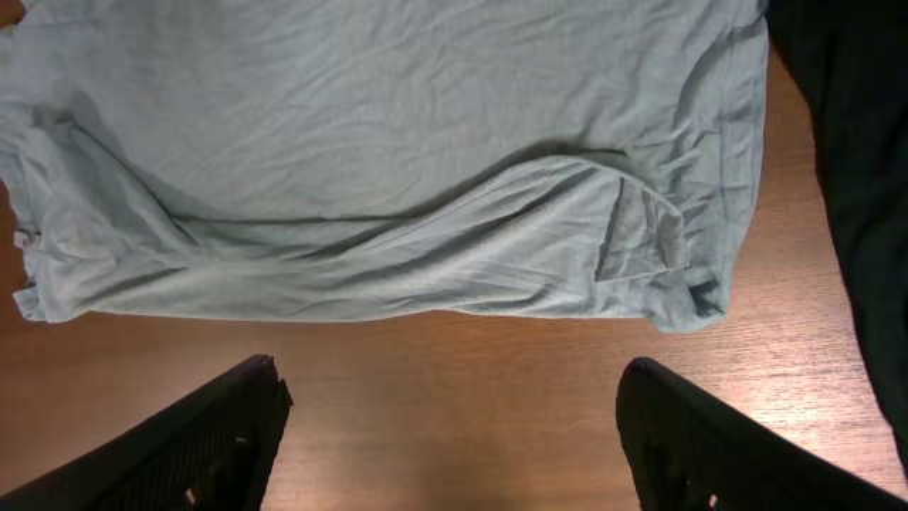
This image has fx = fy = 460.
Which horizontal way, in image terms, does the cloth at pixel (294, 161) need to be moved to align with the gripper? right
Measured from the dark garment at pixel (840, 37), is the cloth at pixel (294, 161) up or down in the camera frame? down
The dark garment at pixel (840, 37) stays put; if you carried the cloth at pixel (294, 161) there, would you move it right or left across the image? right
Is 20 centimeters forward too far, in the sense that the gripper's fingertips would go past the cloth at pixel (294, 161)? no
